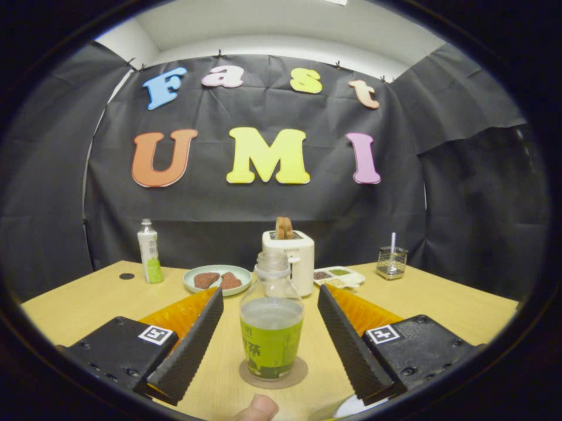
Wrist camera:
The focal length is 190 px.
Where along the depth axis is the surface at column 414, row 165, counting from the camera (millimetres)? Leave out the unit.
878
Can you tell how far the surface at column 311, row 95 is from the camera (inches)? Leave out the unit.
32.5
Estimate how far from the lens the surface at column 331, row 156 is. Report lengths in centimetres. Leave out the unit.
81.6
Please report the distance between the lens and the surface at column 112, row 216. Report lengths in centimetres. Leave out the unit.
60.1
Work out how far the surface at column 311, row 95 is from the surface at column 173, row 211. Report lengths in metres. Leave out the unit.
0.959
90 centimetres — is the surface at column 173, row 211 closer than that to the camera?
Yes
